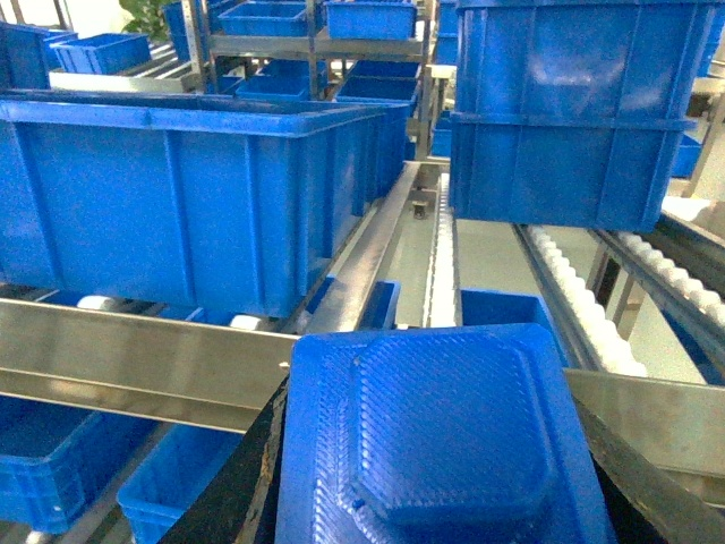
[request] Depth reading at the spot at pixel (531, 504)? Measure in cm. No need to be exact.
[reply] 6
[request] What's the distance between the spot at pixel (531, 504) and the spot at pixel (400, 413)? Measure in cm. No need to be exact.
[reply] 2
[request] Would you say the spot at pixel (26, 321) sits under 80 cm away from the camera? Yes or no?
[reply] yes
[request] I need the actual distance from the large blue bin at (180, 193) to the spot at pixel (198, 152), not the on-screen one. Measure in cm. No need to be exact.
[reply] 4
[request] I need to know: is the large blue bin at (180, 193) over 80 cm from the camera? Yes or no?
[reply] no
